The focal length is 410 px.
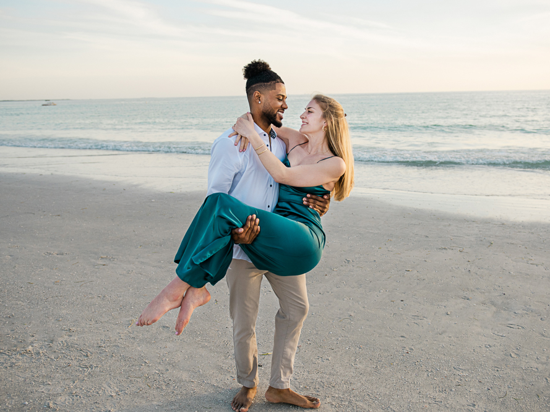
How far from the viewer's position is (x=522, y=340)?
3306 mm

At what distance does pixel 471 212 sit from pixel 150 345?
6.02m

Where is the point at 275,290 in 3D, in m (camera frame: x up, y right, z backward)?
(-0.53, 0.00, -2.55)

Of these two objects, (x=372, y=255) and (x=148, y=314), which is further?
(x=372, y=255)

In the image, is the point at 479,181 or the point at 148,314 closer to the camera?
the point at 148,314

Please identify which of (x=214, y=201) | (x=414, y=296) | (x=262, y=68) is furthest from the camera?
(x=414, y=296)

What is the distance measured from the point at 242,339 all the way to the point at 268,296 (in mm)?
1635

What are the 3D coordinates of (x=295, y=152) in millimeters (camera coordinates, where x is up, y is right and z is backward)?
(358, 137, -2748)

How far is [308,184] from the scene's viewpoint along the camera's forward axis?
2492 mm

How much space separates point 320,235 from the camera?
2.45 metres

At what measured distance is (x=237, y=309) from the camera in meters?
2.50

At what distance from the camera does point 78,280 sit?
4270 mm

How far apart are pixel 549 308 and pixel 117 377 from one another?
378cm

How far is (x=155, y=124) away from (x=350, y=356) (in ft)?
115

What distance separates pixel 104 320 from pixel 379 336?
2361 mm

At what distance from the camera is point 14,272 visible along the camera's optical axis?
14.5 ft

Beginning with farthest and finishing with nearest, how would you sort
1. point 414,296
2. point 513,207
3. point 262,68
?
point 513,207, point 414,296, point 262,68

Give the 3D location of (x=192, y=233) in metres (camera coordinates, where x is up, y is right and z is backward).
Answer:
(-0.16, -0.47, -2.30)

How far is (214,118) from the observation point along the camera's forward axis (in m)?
43.8

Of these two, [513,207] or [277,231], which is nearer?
[277,231]

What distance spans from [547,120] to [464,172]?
23.1 m

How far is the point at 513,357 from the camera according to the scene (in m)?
3.09

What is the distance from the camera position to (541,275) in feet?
14.8
